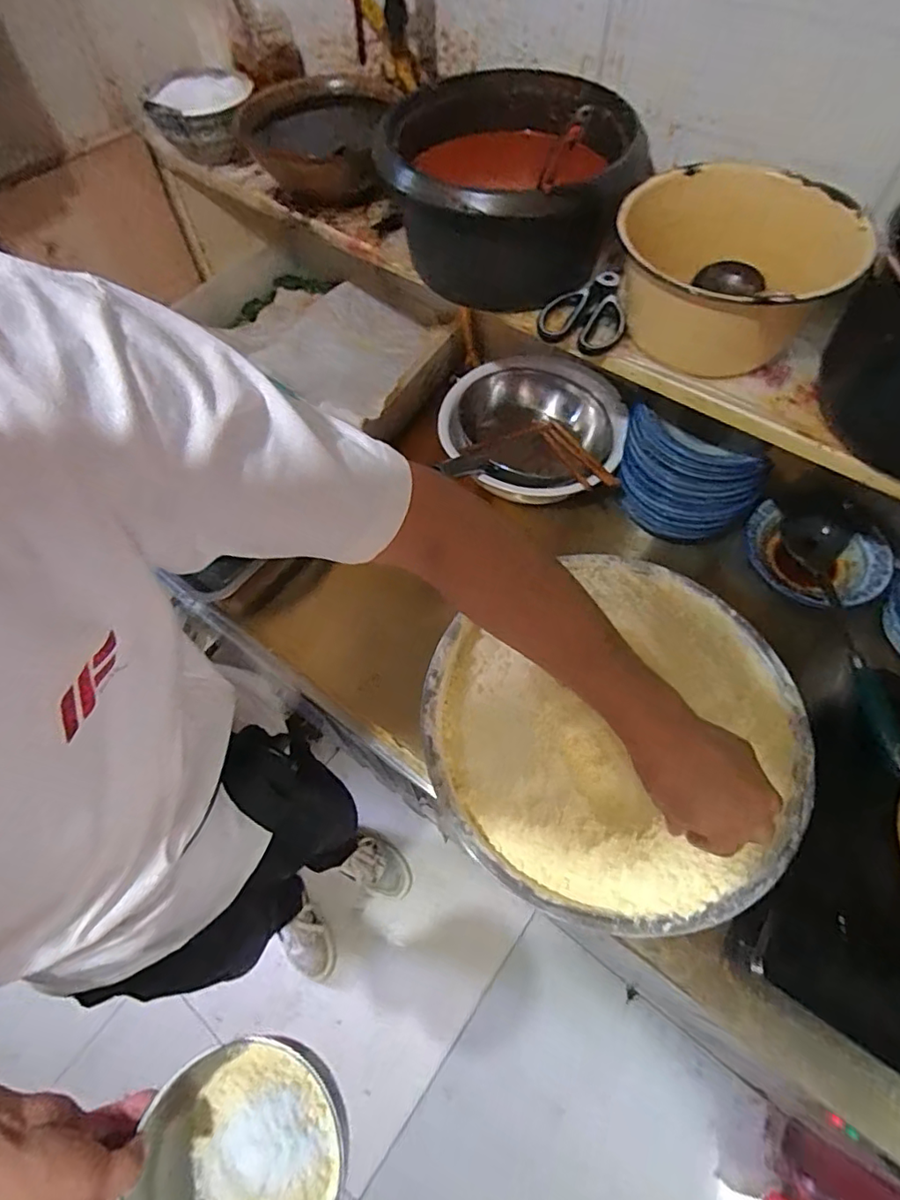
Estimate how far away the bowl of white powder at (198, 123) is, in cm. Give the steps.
Opposite edges: (143, 96), (251, 96)
Physical size ~ 14.4 cm
Size in pixels = 251 - 143 = 108 px
Focal length ~ 550 px
Depth = focal length * physical size / size in pixels = 550 * 14.4 / 108 = 73.3 cm
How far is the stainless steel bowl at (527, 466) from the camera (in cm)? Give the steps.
Opposite edges: (436, 428), (627, 428)
Physical size ~ 27.7 cm
Size in pixels = 627 - 436 = 191 px
Depth = focal length * physical size / size in pixels = 550 * 27.7 / 191 = 79.8 cm
